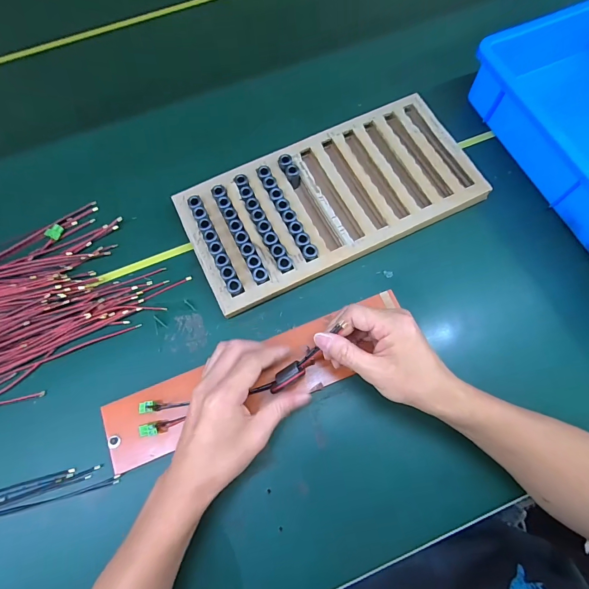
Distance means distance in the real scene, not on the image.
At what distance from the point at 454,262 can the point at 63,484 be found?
1.605ft

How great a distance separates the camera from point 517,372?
1.343 ft

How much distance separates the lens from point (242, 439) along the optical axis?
309 millimetres

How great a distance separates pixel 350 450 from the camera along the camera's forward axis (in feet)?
1.241

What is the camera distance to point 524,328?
0.413 meters

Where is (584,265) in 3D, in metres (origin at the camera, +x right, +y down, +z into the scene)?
(0.347, -0.034, 0.421)

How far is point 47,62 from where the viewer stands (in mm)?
574

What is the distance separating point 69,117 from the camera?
0.609 m

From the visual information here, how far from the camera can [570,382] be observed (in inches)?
16.12

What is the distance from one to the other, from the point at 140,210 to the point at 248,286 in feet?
0.633

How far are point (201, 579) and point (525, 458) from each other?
12.25 inches

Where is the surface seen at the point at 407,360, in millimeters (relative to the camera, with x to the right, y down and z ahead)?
(98, 57, 305)

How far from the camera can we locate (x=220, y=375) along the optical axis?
1.041 feet

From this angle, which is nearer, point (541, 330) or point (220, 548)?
point (220, 548)

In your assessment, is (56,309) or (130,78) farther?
(130,78)

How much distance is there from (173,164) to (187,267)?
173 millimetres

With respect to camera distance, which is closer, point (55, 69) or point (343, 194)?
point (343, 194)

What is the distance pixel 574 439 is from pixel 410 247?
0.244 metres

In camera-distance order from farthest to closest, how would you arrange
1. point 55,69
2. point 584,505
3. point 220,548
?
1. point 55,69
2. point 220,548
3. point 584,505

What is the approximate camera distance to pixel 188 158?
513 mm

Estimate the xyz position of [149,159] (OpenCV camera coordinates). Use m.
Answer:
(-0.205, -0.191, 0.499)

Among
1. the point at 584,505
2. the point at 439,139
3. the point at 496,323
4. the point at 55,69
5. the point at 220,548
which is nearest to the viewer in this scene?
the point at 584,505

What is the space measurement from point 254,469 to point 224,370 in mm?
118
